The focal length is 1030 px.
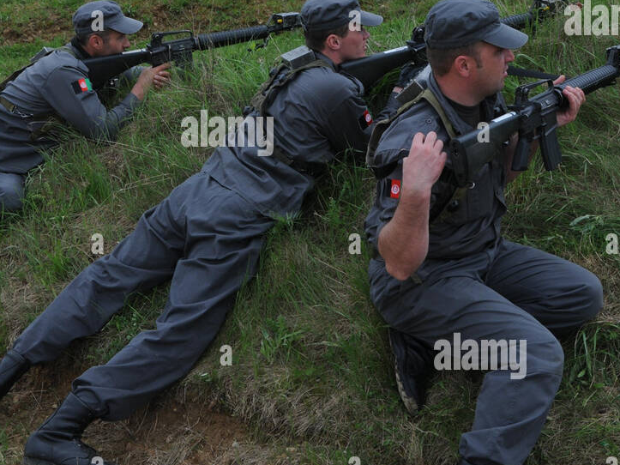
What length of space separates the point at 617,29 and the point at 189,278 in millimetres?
2971

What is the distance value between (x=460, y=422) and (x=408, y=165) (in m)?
1.29

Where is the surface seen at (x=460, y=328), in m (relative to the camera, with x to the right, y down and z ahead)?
(0.60, 0.38, 4.21)

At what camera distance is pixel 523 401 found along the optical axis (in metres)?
4.03

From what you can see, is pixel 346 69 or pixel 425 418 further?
pixel 346 69

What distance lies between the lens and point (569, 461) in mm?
4327

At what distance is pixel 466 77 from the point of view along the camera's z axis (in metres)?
4.29

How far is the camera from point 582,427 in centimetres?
436

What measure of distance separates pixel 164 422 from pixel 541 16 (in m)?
3.38

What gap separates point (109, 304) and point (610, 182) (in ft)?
8.83

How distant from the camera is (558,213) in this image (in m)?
5.29

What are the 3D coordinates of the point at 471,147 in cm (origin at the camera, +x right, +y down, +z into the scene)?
(61, -32, 398)

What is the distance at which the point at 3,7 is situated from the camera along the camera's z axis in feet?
38.7

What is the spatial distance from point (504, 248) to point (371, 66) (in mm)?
1387

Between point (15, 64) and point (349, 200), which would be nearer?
point (349, 200)

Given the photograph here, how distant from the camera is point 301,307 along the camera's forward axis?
5243 millimetres

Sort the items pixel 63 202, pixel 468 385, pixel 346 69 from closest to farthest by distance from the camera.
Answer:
pixel 468 385, pixel 346 69, pixel 63 202

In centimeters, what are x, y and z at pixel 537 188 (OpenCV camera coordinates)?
(118, -23, 544)

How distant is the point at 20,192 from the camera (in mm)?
6508

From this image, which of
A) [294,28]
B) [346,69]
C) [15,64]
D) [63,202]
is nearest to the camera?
[346,69]

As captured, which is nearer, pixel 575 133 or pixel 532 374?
pixel 532 374

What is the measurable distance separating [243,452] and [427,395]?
0.92 m

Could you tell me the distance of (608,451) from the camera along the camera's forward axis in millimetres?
4301
